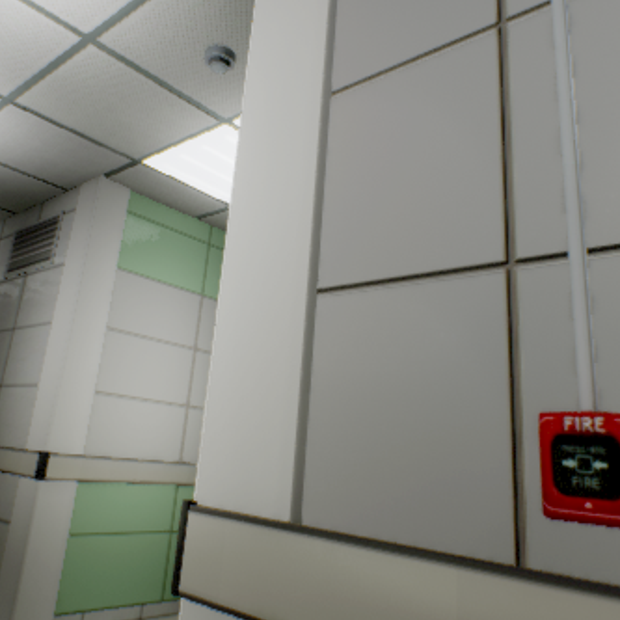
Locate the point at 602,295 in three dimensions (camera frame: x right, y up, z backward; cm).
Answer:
(44, 3, -93)

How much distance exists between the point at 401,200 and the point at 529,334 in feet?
1.26

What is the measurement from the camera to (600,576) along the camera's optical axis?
863 mm

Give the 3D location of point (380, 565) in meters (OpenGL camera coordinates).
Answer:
(0.11, -0.41, -1.01)

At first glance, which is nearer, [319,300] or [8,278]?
[319,300]

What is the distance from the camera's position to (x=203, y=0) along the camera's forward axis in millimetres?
2700

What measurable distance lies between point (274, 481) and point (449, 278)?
530mm

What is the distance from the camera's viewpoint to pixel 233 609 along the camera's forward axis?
3.89 feet

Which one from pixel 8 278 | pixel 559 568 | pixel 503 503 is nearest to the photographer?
pixel 559 568

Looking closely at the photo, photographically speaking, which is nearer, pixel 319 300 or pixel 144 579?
pixel 319 300

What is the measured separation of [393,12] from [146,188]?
3.87m

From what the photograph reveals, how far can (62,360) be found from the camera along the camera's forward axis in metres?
4.33

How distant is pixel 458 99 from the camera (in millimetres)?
1176

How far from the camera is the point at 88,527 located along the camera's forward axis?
14.5ft

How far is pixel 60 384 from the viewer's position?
429cm

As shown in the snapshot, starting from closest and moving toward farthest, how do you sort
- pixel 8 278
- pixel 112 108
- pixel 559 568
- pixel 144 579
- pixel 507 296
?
pixel 559 568
pixel 507 296
pixel 112 108
pixel 144 579
pixel 8 278

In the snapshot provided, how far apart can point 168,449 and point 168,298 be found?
4.14 ft

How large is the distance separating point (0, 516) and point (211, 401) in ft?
12.6

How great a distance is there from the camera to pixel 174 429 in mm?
5074

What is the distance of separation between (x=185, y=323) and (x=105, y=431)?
1.15 meters

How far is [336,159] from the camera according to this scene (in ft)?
4.45

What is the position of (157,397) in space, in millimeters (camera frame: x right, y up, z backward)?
(-1284, -705, -4967)

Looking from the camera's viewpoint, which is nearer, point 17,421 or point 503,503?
point 503,503
